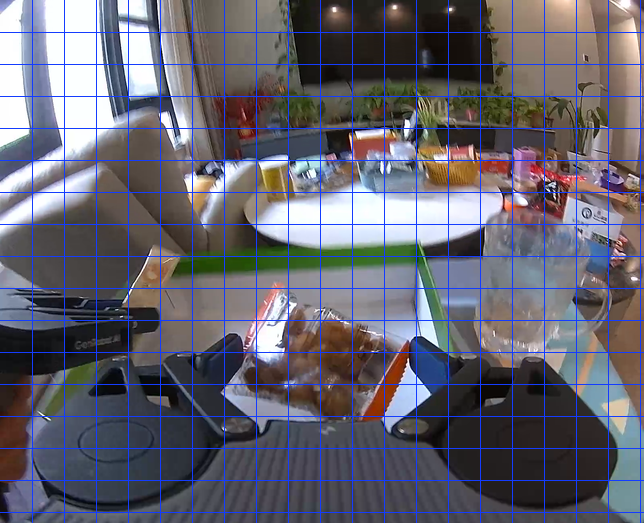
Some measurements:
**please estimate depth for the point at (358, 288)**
28.6 cm

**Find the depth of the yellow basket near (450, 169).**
76.5 cm

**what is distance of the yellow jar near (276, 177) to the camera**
80.3 cm

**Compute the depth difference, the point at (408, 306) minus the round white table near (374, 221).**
-36.7 cm

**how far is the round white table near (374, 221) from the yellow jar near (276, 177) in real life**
32.5 cm

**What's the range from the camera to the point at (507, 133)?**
190.8 cm

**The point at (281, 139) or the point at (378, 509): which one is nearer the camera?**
the point at (378, 509)

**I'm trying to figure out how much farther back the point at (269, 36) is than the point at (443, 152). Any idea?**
96.1 cm

